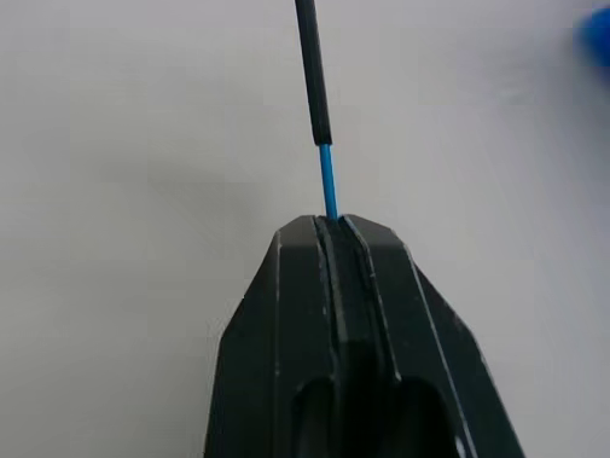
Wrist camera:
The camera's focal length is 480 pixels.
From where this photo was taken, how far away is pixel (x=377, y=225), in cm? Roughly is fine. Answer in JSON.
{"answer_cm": 8}
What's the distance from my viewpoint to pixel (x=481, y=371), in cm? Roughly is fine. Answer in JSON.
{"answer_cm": 6}
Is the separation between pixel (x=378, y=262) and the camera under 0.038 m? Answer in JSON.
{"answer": false}
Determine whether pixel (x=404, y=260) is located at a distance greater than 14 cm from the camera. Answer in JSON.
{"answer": false}
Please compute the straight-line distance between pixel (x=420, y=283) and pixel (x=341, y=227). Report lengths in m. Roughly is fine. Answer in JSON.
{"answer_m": 0.02}
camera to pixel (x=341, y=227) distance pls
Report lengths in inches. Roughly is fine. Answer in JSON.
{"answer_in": 3}
